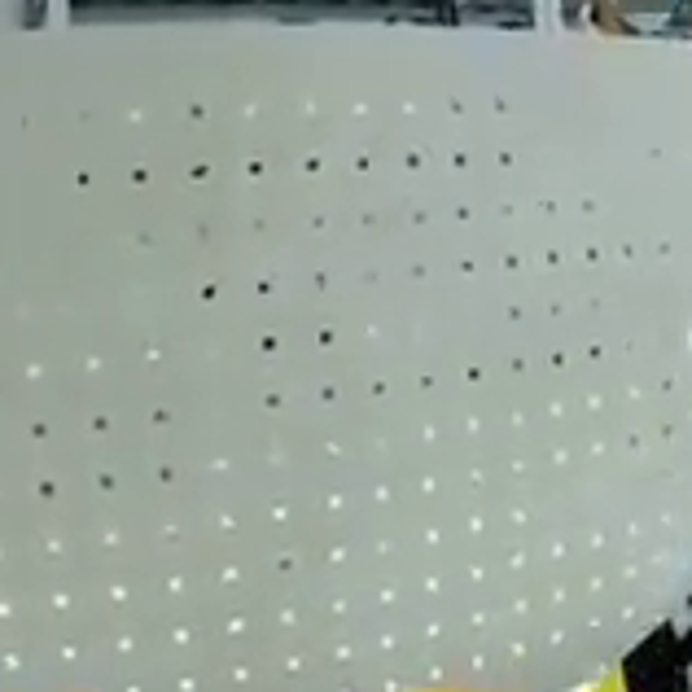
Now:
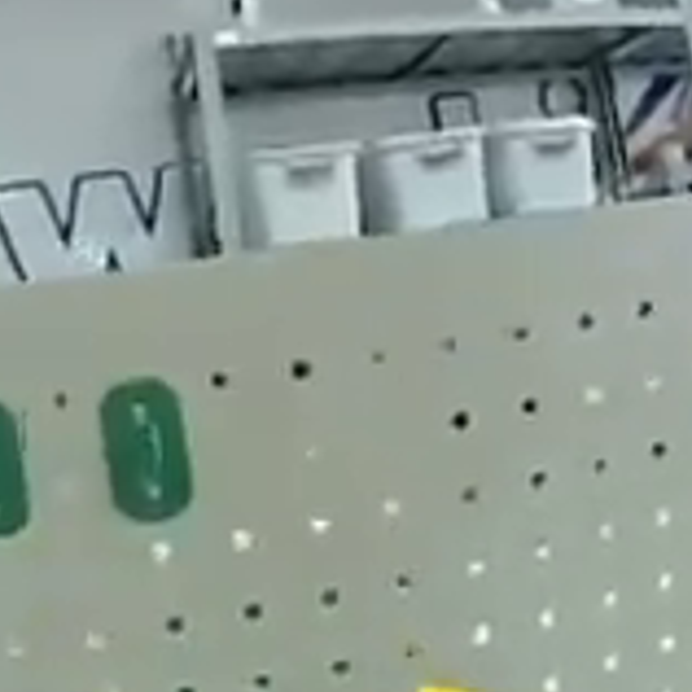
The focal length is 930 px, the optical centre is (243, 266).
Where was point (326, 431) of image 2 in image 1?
[35, 174]
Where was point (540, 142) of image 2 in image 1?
hidden
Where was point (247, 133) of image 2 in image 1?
[95, 47]
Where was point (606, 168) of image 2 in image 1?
hidden
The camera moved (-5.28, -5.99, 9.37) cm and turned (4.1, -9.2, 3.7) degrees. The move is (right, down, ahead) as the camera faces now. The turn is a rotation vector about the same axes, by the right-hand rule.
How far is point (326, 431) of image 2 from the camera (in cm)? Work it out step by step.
In image 1: (35, 174)
Lens distortion: small
With the camera's turn undone = (35, 174) rotated by (-4.1, 9.2, -3.7) degrees = (185, 251)
Parallax in y = 251 - 431 = -180 px
Pixels from centre = 251 - 266 = -15 px
Depth = (focal length · move down - pixels from centre · move ahead) / parallax = (930 · (-5.99) - (-15) · 9.37) / (-180) = (-5570.7 - (-140.55)) / (-180) = -5430.15 / (-180) = 30.2 cm
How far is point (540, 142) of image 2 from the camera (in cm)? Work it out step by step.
In image 1: hidden, so can't triangulate
Depth ≈ 238.3 cm
